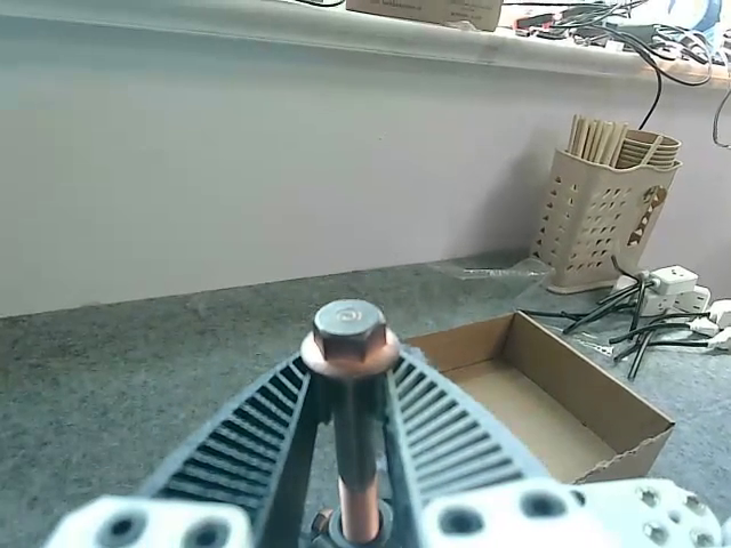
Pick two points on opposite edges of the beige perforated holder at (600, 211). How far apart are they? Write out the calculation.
Actual size ~ 15.4 cm
Edge pixels: (585, 289), (615, 169)
Size in pixels = sqrt((615 - 585)**2 + (289 - 169)**2) = 124 px
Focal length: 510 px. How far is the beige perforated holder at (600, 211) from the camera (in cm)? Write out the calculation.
Distance from the camera = focal length * actual size / size in pixels = 510 * 15.4 / 124 = 63.3 cm
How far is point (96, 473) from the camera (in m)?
0.321
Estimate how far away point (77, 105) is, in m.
0.403
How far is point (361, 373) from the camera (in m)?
0.117
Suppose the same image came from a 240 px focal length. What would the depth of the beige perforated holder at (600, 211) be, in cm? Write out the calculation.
Distance from the camera = focal length * actual size / size in pixels = 240 * 15.4 / 124 = 29.8 cm
